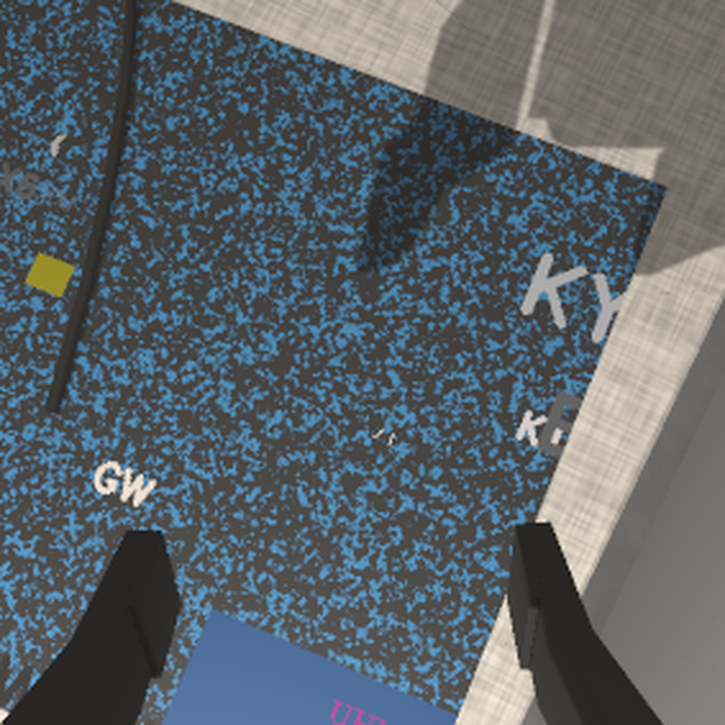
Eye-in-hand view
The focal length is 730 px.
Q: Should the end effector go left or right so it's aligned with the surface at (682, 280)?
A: right
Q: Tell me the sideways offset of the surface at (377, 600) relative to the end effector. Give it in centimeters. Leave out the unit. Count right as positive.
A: 0.7
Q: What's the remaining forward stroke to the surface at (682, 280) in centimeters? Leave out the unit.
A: 12.7
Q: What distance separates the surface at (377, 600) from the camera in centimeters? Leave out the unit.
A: 24.8
